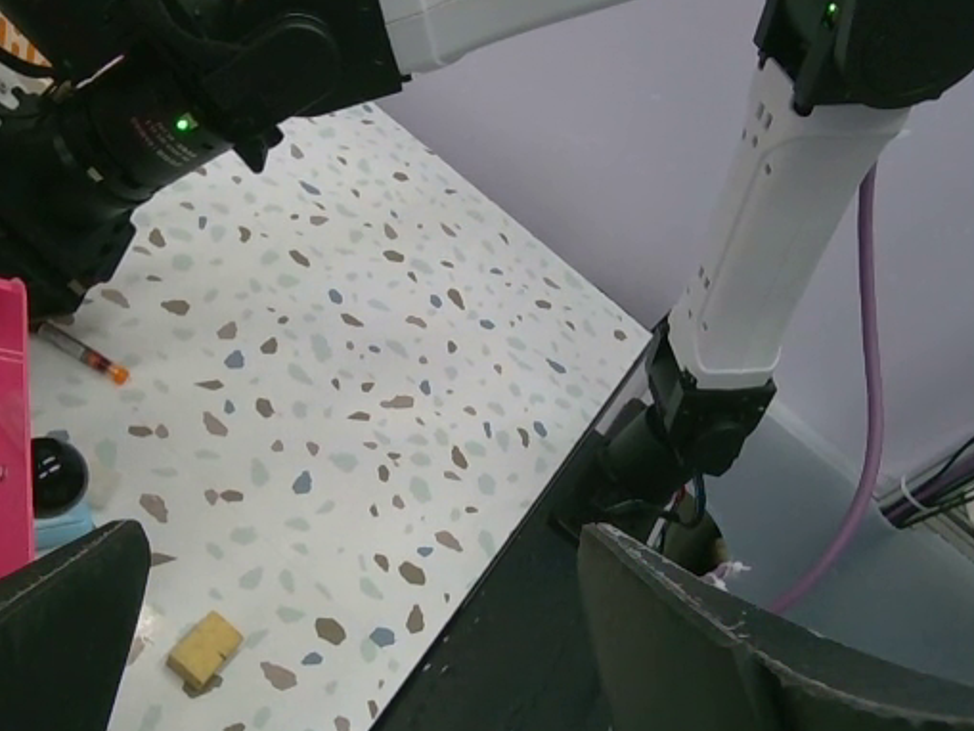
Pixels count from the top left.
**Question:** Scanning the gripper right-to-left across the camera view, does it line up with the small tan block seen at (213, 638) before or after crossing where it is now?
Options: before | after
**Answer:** after

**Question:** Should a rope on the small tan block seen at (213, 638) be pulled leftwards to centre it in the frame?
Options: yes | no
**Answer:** no

